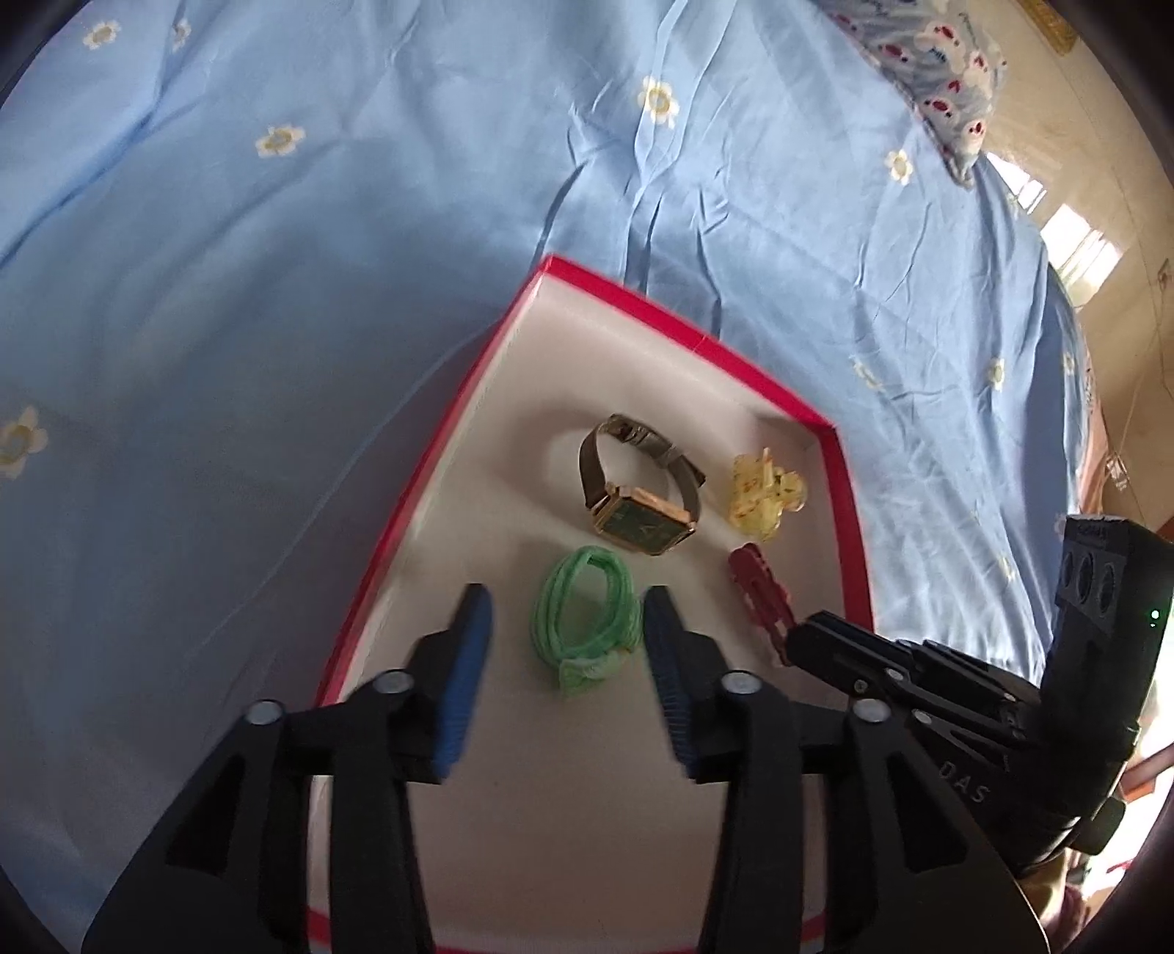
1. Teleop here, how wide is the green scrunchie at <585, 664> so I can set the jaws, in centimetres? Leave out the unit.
3.8
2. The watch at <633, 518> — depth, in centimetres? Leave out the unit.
16.4
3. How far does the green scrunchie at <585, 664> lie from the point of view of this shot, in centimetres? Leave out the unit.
12.9
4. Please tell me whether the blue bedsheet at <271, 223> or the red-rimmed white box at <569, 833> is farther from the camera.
blue bedsheet
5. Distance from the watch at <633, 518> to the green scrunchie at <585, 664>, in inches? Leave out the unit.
2.3
